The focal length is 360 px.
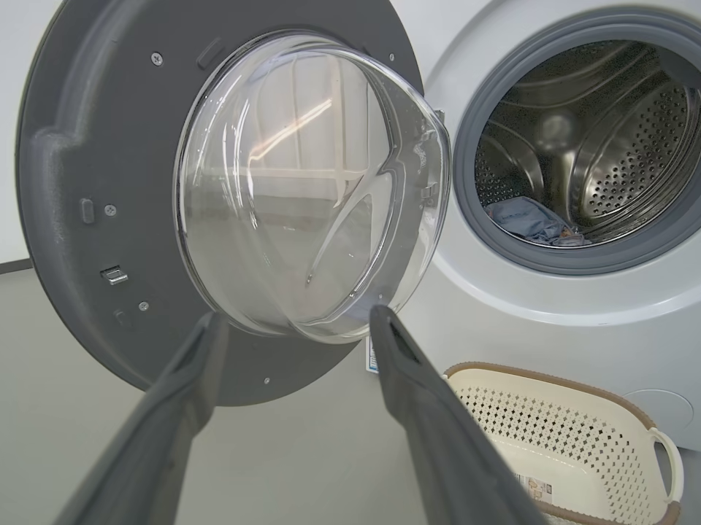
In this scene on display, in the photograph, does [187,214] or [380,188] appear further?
[380,188]

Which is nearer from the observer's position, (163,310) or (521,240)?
(163,310)

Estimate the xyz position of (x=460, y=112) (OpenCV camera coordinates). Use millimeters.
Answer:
(149, -203, 493)

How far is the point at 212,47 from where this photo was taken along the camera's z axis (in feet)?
0.744

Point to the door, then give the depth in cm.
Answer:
(84,145), 18.5 cm

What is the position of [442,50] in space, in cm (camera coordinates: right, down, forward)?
(11.6, -26.6, 45.0)

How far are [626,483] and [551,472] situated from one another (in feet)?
0.310

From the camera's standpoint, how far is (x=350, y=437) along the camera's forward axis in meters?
0.621

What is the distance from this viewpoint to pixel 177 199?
9.39 inches

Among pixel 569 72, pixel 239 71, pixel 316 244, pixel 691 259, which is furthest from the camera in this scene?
pixel 569 72

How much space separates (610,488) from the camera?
533 mm

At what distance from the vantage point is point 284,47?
10.23 inches

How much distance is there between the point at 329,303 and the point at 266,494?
361 millimetres

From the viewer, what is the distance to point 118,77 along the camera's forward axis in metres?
0.189

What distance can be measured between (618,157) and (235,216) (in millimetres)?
807

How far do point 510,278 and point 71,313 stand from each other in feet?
1.847

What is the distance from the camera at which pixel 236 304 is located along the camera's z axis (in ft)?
0.969

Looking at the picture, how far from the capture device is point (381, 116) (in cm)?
34.5
